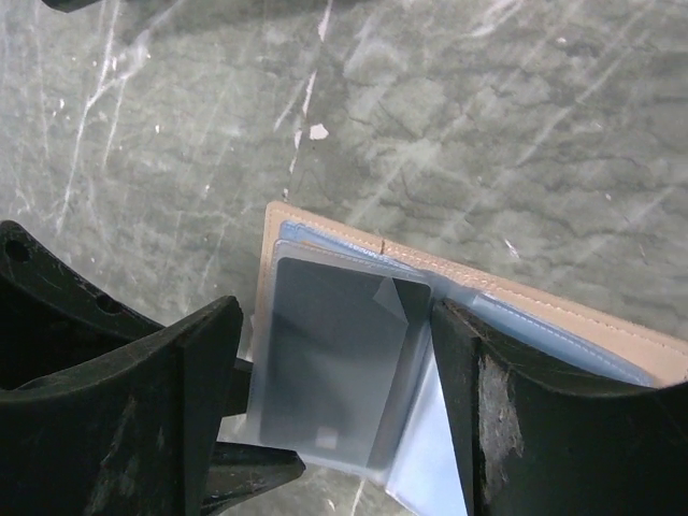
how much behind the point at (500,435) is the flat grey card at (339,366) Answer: 0.078 metres.
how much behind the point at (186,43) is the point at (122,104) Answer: 0.036 metres.
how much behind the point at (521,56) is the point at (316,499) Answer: 0.087 metres.
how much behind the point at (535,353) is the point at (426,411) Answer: 0.070 metres.
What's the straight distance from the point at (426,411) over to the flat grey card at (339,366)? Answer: 0.038 metres.
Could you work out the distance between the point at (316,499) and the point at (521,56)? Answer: 0.213 metres.
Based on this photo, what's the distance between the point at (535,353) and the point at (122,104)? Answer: 0.245 metres.
